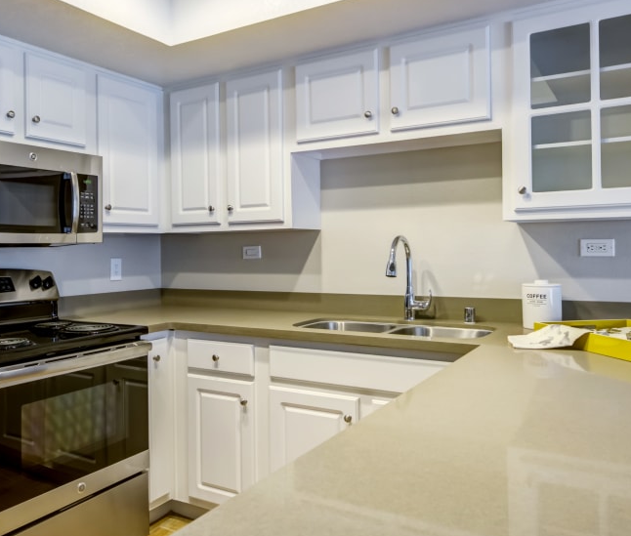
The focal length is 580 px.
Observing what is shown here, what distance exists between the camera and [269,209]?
2.70 metres

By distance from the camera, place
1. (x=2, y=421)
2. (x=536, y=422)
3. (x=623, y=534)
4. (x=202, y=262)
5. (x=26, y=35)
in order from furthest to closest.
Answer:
(x=202, y=262) → (x=26, y=35) → (x=2, y=421) → (x=536, y=422) → (x=623, y=534)

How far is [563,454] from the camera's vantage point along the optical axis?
89 cm

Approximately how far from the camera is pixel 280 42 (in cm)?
239

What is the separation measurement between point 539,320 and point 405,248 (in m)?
0.64

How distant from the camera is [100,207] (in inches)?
97.1

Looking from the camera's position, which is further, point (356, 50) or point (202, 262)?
point (202, 262)

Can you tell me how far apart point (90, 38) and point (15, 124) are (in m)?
0.46

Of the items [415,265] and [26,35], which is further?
[415,265]

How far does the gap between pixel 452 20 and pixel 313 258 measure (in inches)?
49.8

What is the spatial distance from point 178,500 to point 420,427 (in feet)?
6.37

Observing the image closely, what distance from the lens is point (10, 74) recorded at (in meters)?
2.22

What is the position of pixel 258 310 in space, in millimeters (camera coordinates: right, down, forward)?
(-298, 217, 3003)

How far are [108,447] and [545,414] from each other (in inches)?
65.5

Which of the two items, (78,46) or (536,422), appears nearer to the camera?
(536,422)

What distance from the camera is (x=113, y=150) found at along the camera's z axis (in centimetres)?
271

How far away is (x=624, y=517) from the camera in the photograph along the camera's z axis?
0.68 metres

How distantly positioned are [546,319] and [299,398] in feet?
3.17

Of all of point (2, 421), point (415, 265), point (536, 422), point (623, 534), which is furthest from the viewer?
point (415, 265)

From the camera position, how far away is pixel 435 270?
2.60m

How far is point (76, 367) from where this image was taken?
6.64 feet

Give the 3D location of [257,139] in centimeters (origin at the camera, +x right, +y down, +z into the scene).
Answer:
(-28, -61, 270)

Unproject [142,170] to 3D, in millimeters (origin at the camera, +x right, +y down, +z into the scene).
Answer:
(-876, -494, 2863)
